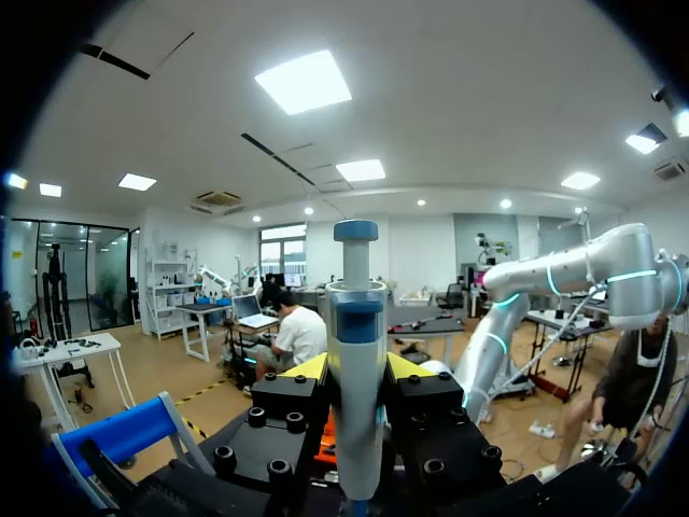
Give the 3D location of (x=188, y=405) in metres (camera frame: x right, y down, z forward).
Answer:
(-1.571, 1.276, 1.430)

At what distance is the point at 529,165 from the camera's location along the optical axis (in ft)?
7.52

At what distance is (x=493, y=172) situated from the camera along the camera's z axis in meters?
2.81

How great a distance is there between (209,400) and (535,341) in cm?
335.6

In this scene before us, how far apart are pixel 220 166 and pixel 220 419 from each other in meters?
2.89

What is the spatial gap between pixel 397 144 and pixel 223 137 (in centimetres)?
194.5

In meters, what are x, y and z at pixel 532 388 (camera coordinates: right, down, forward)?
(1.721, 1.158, 1.510)

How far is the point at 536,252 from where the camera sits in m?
4.45

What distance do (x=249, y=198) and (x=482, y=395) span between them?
441.9cm

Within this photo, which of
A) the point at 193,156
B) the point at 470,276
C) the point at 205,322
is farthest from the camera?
the point at 470,276

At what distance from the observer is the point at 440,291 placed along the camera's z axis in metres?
4.96

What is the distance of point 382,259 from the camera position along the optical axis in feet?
17.01

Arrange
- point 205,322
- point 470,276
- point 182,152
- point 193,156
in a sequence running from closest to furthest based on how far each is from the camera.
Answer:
1. point 182,152
2. point 193,156
3. point 205,322
4. point 470,276

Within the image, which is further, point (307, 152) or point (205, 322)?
point (205, 322)

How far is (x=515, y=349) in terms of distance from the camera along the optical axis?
2676mm

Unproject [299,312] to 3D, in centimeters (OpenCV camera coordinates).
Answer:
(-47.1, 36.1, 185.7)

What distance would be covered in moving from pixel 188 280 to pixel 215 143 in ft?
10.82

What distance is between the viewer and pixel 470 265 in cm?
487.2

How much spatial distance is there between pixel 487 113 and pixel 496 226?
3.94 meters

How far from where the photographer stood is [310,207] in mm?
4443

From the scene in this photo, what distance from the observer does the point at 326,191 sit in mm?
3871

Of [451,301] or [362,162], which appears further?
[451,301]
